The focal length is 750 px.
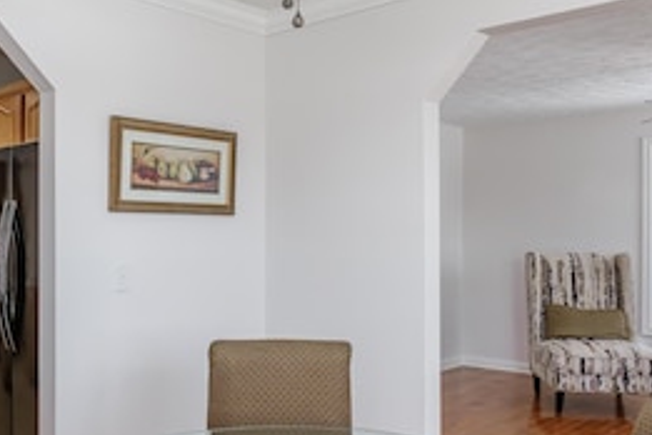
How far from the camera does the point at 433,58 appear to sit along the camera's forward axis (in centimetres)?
311

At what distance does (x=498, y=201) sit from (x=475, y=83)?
2243mm

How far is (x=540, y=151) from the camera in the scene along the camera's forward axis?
6.95 meters

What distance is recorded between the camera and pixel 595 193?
6626 mm

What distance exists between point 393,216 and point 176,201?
95 cm

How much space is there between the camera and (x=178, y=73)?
10.9 feet

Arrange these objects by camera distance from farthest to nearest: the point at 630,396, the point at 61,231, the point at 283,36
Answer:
the point at 630,396
the point at 283,36
the point at 61,231

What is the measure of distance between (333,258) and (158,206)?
828 millimetres

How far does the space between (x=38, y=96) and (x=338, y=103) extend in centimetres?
133

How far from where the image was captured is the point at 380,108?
3.27 m

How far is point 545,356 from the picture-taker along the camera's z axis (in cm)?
559

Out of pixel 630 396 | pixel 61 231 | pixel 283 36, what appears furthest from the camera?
pixel 630 396

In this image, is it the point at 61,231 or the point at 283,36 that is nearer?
the point at 61,231

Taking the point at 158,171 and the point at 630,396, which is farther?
the point at 630,396

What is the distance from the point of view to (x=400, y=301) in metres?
3.20

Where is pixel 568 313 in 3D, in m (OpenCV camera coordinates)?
(1.86, 0.75, 5.96)

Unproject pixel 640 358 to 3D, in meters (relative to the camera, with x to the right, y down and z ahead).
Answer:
(2.19, 1.00, 5.44)

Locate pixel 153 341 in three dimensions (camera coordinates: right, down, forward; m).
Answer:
(-0.75, 0.54, 3.17)

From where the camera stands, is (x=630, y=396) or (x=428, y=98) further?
(x=630, y=396)

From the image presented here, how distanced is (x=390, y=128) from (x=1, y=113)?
1874mm

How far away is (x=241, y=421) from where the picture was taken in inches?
96.2

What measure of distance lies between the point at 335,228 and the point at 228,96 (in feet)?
2.68

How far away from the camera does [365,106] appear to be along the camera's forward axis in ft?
10.9
